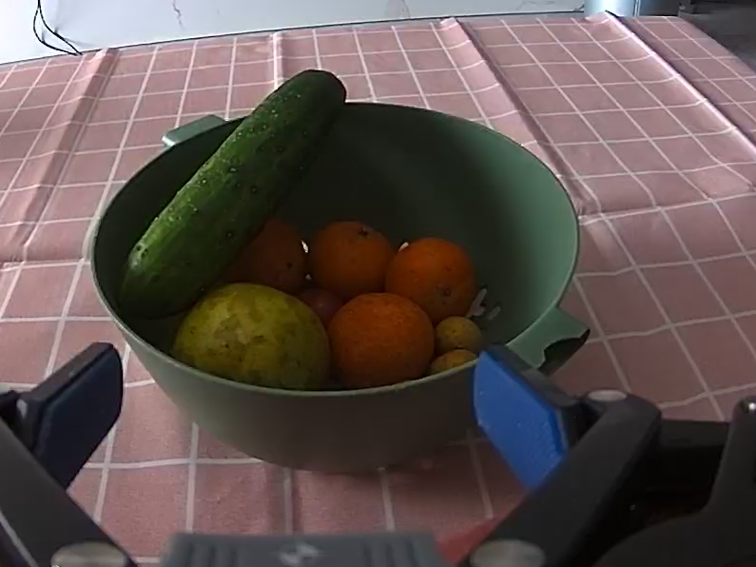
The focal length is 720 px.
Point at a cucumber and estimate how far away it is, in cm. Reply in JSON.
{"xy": [237, 193], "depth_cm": 29.5}
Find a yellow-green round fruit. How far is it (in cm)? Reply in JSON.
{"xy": [251, 336], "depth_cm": 26.2}
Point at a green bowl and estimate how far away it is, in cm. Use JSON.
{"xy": [541, 212], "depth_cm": 30.2}
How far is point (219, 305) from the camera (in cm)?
27.3
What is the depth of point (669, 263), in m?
0.359
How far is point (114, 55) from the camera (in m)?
0.684
